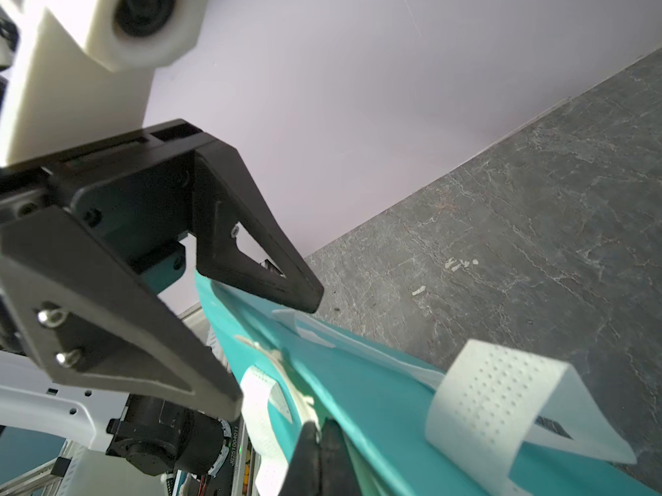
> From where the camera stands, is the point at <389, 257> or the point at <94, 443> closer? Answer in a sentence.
In this photo, of the point at <389, 257> and the point at <94, 443>, the one closer to the camera is the point at <94, 443>.
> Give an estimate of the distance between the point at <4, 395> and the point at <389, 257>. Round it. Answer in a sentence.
Measured point to point, the point at <4, 395> and the point at <389, 257> are 44 cm apart.
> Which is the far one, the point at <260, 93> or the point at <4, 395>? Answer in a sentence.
Of the point at <260, 93> and the point at <4, 395>, the one with the larger depth is the point at <260, 93>.
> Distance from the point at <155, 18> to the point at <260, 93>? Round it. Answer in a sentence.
The Euclidean distance from the point at <260, 93> to the point at <155, 18> measures 39 cm.
